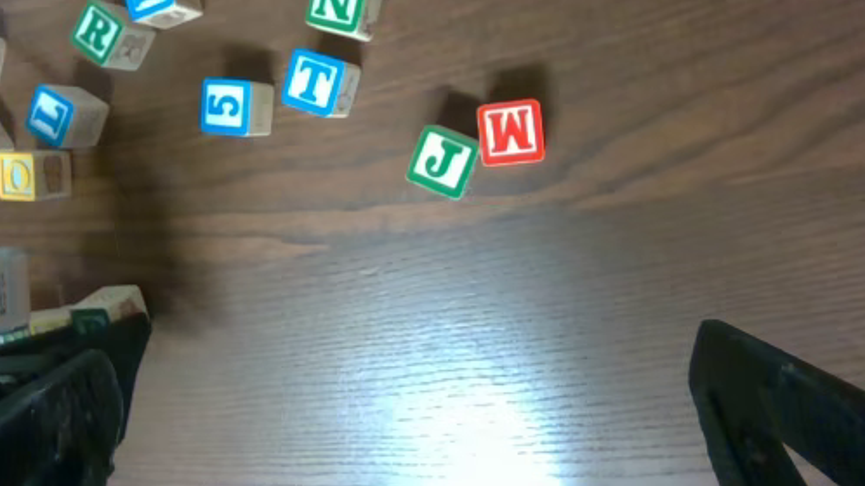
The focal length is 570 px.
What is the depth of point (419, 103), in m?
0.316
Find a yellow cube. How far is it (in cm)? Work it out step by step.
Position in the image: (35, 172)
Opposite edges: (33, 151), (33, 200)
Span in pixels = 200 - 151 = 49 px
Real span: about 3.1 cm
Depth = focal length * real span / span in pixels = 570 * 3.1 / 49 = 36.1 cm
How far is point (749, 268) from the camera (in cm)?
28.1
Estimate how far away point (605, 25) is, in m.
0.288
